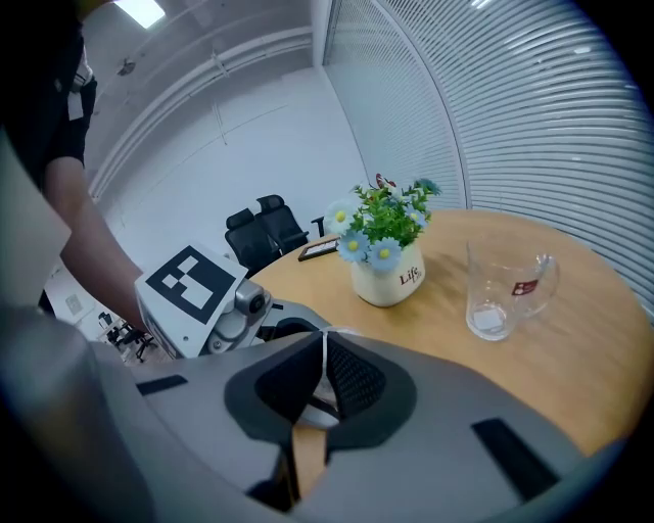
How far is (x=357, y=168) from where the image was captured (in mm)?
1544

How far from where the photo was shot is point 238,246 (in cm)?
165.1

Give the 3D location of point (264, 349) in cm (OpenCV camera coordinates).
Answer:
(-3.4, 4.8, 7.1)

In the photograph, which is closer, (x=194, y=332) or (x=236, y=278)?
(x=194, y=332)

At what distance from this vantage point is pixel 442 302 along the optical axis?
18.7 centimetres

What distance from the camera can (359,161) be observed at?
1514 mm

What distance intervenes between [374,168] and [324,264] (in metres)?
1.241

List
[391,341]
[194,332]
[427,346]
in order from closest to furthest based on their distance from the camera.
1. [194,332]
2. [427,346]
3. [391,341]

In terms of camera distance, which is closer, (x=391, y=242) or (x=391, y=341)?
(x=391, y=242)

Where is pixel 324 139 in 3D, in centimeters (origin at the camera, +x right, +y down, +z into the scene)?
(-4.5, -130.4, 144.8)

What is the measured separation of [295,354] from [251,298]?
69mm

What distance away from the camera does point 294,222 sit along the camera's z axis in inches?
66.27

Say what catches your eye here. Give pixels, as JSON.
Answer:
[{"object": "thin clear lid", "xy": [325, 347]}]

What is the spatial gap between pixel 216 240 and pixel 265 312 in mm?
2144

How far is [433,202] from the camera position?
748mm

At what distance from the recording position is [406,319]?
19.0 cm

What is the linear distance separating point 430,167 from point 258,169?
169.5cm

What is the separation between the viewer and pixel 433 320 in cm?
17.1
